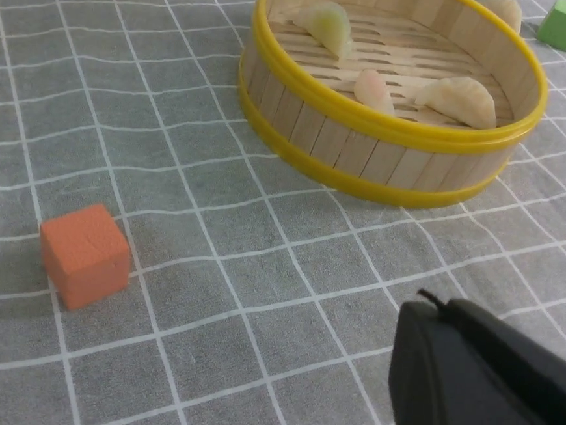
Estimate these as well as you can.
> To make 'the green cube seen at (565, 22) is ___ the camera than the orange cube seen at (84, 246)' false, which would you put in the blank, closer to or farther from?
closer to
> Which of the two gets the larger horizontal pixel coordinate, the green cube seen at (565, 22) or the orange cube seen at (84, 246)?
the green cube
> Were the wrist camera rolled upside down about its lens axis, would the green cube seen at (565, 22) show up to the right or left of the orange cube seen at (84, 246)?
left
> Cutting away the image from the bottom up, is the green cube seen at (565, 22) gone before the orange cube seen at (84, 246)?
no
